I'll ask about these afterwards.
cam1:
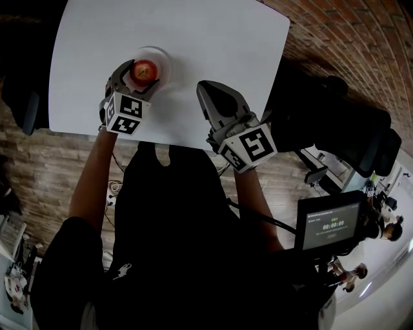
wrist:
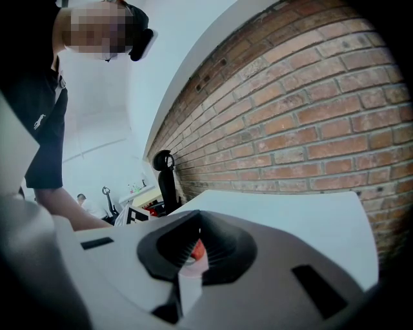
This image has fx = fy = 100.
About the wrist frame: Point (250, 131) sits 14in from the camera.
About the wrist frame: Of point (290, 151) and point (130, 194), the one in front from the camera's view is point (290, 151).
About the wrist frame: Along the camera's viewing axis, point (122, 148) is 72in out.
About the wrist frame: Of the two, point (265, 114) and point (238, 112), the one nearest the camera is point (265, 114).
